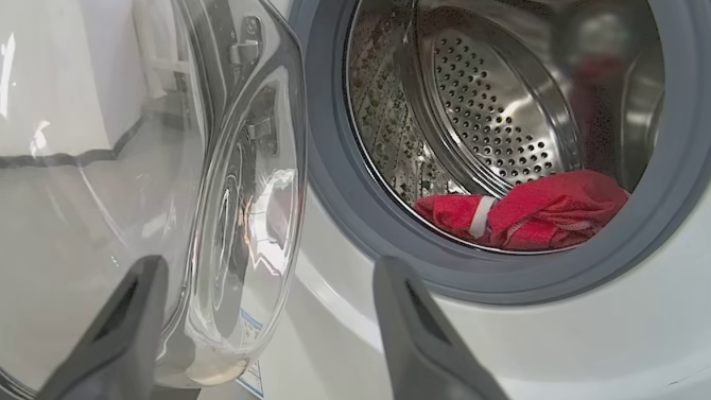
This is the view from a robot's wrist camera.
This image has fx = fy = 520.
I need the depth offset of the surface at column 550, row 120 relative to the surface at column 698, row 28, please. Give it in m. No need to be exact.
0.43 meters.
I need the depth offset of the surface at column 610, row 93 relative to the surface at column 118, row 128, please. Give it in m. No need to be exact.
0.49 meters.
I need the depth offset of the surface at column 687, row 365 relative to the surface at column 143, row 127, please. Give it in m. No need to be exact.
0.15 meters.
Can you tell how far the surface at column 181, row 164 is from the camera? Give it in m. No need to be exact.
0.22 meters.
The surface at column 181, row 164 is how far from the surface at column 687, row 365? Give it in m. No need to be exact.
0.33 meters.
